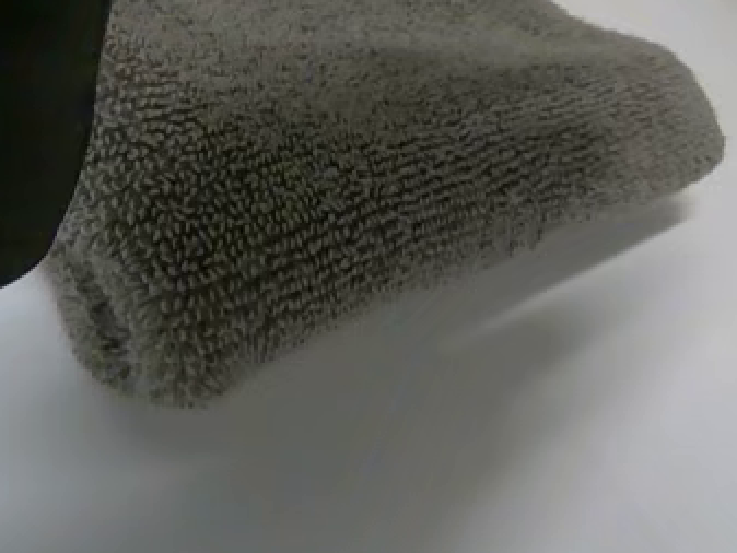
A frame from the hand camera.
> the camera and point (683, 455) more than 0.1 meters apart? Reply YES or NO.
YES.
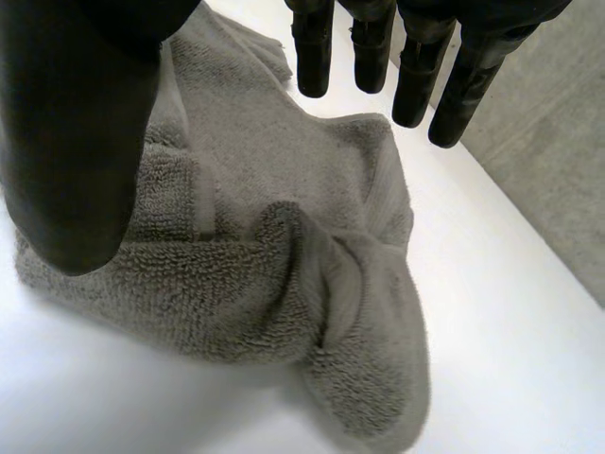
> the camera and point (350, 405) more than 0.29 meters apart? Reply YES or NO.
NO.
